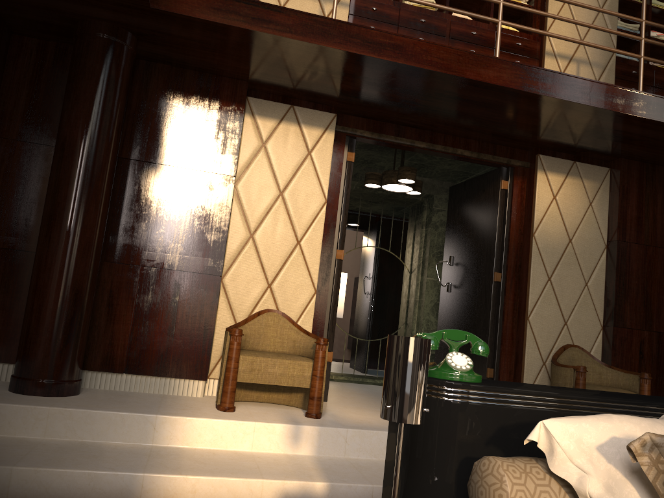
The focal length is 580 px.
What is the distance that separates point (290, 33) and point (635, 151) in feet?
8.49

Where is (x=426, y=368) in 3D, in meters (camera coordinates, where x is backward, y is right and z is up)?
(-1.23, 0.20, -0.26)

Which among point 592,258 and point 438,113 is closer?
point 438,113

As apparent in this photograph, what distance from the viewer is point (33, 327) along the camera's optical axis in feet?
9.20

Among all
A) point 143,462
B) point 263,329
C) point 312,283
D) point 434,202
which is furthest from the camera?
point 434,202

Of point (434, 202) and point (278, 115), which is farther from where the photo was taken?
point (434, 202)

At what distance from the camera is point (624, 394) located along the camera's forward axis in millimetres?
1692

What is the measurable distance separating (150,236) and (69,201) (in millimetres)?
541

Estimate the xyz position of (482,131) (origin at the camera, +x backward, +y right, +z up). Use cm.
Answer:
(-397, 104, 81)

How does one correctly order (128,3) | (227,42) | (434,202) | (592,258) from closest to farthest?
(128,3) → (227,42) → (592,258) → (434,202)

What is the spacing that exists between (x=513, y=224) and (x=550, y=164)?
49cm

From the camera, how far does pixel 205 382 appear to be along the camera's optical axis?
3.35 meters

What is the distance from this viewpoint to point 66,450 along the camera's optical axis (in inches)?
92.8

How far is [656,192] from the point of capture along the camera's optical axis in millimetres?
4203

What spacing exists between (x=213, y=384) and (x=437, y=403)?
7.48ft

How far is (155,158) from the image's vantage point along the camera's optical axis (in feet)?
11.1

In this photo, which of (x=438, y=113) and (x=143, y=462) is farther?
(x=438, y=113)

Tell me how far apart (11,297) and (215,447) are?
1.44m

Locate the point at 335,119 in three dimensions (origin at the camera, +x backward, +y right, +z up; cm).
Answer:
(-377, 2, 85)

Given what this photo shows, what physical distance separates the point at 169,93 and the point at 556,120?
2.40 meters

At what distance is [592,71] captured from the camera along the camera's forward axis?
429 centimetres

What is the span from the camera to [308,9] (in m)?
3.81

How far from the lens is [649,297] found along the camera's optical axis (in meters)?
4.09
